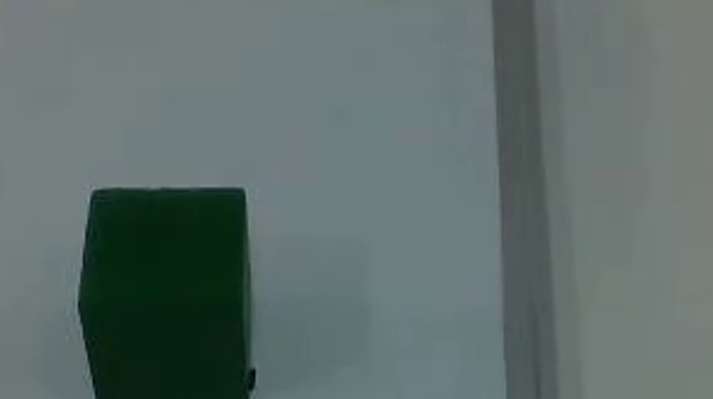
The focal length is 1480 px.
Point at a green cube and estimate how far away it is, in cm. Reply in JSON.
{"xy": [166, 259], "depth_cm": 43.8}
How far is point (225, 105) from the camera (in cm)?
55.8
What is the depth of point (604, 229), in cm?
51.6
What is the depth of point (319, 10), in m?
0.590
